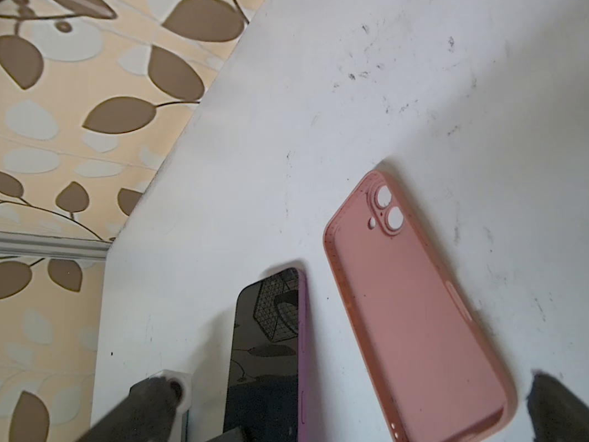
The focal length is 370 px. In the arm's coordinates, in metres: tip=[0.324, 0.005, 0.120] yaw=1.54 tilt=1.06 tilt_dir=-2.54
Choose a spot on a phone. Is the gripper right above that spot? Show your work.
Phone: pixel (265, 370)
Spot straight below the gripper: (526, 367)
Gap right in the picture ≈ -0.185 m
Gap up in the picture ≈ -0.017 m
Picture right, in the arm's axes = (cos(yaw), sin(yaw)) = (cos(1.54), sin(1.54)) = (0.031, 1.000)
Picture up, in the arm's axes = (-sin(yaw), cos(yaw)) = (-1.000, 0.031)
Move = gap right × picture right + gap up × picture up = -0.185 × (0.031, 1.000) + (-0.017) × (-1.000, 0.031) = (0.011, -0.186) m
Goal = tip + move = (0.324, 0.005) + (0.011, -0.186) = (0.335, -0.181) m
Distance to move = √(0.011² + (-0.186)²) = 0.186 m
Lined up (within 0.02 m)? 0.186 ≥ 0.02, so no
